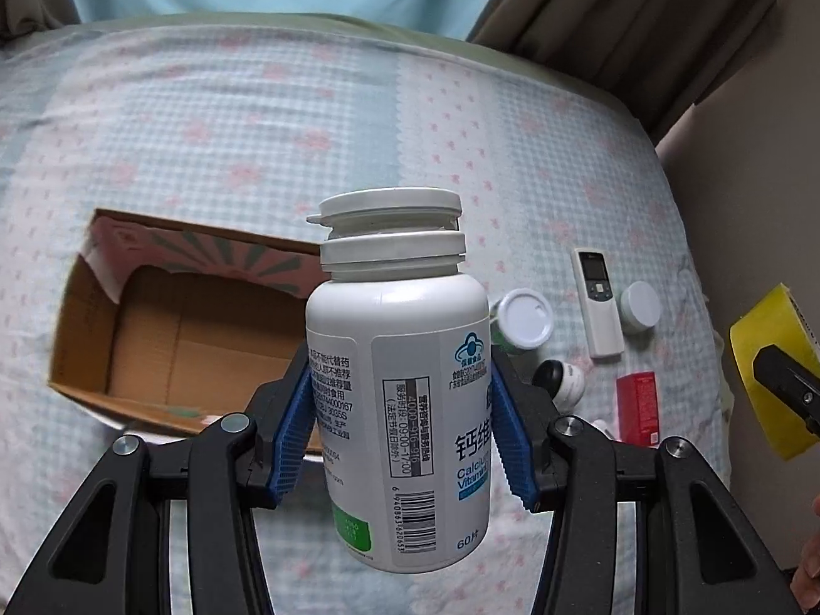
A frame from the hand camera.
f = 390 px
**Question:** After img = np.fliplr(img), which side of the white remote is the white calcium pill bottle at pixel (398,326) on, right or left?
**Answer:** right

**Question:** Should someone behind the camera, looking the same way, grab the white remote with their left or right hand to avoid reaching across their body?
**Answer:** right

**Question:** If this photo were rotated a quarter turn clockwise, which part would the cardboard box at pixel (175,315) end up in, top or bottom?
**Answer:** top

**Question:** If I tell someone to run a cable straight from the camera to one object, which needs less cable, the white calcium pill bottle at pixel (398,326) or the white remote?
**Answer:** the white calcium pill bottle

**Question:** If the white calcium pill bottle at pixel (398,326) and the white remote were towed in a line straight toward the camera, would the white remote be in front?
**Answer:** no

